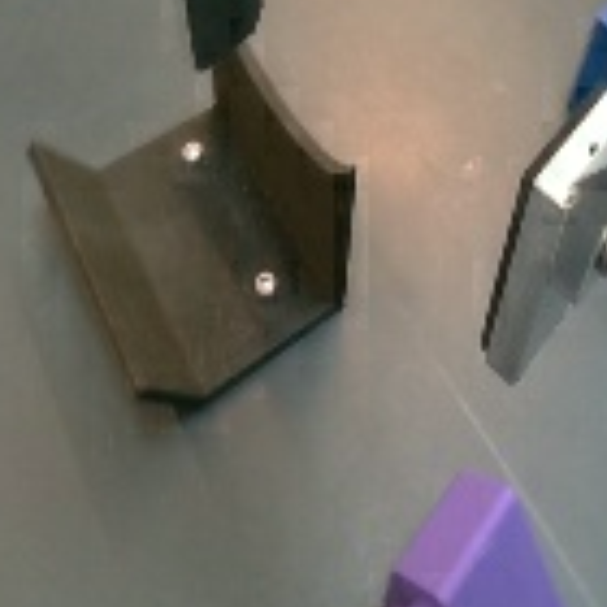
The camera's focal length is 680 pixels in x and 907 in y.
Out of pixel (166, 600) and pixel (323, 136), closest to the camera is pixel (166, 600).
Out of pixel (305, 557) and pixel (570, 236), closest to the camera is pixel (570, 236).
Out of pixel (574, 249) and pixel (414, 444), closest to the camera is pixel (574, 249).
